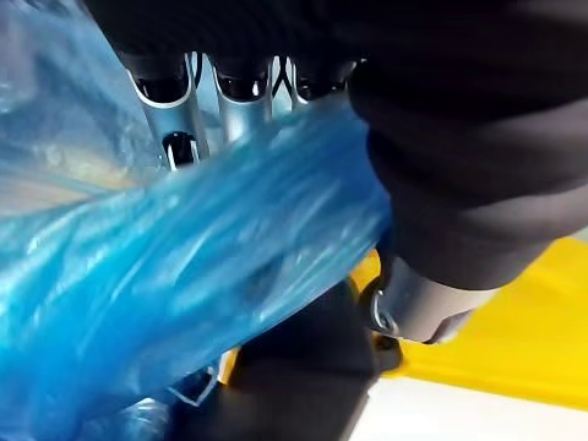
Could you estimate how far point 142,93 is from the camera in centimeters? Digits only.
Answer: 14.3
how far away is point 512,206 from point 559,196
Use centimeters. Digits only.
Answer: 1.0
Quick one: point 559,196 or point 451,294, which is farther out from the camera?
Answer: point 451,294
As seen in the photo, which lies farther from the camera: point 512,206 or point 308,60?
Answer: point 308,60
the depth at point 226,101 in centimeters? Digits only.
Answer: 14.8
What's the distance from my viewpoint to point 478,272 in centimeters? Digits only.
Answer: 9.7
